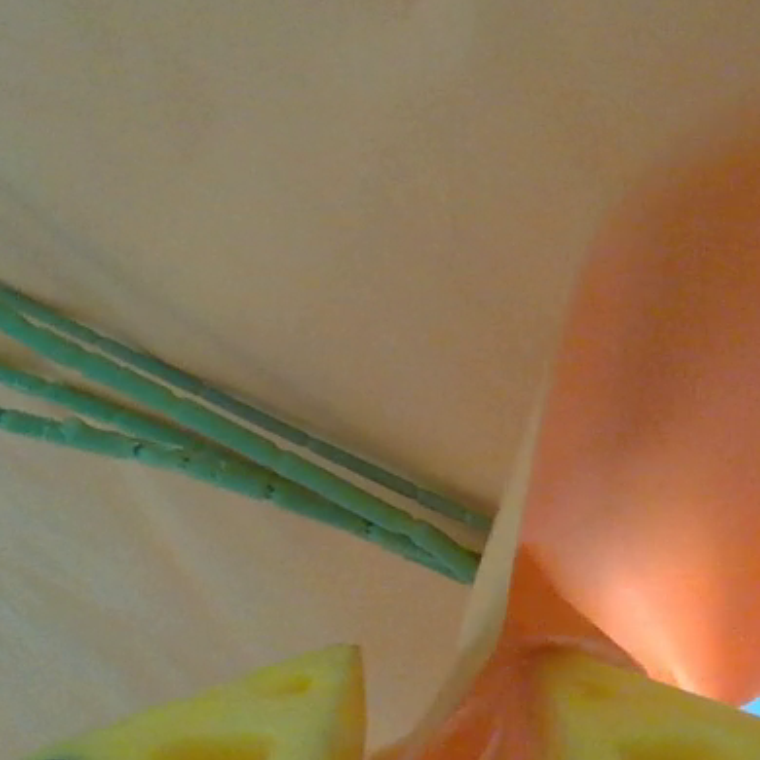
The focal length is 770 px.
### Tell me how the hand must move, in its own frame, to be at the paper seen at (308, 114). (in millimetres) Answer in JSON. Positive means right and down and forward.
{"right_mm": -22, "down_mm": -61, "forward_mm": 55}

